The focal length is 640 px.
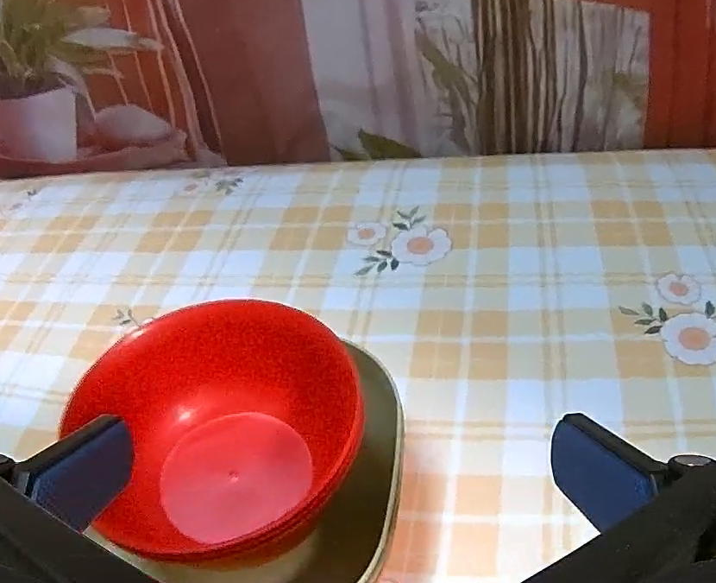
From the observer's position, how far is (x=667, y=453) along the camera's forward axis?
26.4 centimetres

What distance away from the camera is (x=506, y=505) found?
0.262 meters

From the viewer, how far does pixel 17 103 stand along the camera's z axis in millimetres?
617

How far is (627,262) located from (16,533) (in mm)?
362

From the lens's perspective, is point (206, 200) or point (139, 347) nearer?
point (139, 347)

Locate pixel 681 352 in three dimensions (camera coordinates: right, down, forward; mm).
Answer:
(167, 33, 304)

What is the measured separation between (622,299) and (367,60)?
0.304 meters

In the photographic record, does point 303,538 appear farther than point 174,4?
No

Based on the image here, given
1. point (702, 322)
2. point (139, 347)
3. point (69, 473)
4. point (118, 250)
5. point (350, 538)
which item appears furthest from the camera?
point (118, 250)

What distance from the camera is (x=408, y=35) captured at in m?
0.498

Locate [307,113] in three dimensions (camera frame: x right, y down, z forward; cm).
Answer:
(-4.6, -16.2, 57.3)

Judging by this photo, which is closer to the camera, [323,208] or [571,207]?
[571,207]

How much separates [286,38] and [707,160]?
36.1 centimetres

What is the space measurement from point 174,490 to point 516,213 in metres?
0.277

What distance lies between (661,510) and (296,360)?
0.664 ft

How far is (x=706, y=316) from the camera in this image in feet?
1.046

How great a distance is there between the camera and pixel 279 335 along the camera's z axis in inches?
10.54

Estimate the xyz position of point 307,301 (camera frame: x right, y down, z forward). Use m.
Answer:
(-0.030, 0.006, 0.383)

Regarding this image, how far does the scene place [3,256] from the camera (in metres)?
0.479

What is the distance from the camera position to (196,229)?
460 mm

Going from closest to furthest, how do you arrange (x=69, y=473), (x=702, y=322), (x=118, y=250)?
(x=69, y=473)
(x=702, y=322)
(x=118, y=250)

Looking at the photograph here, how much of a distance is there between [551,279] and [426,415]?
11.7 centimetres

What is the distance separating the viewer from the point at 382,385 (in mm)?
268
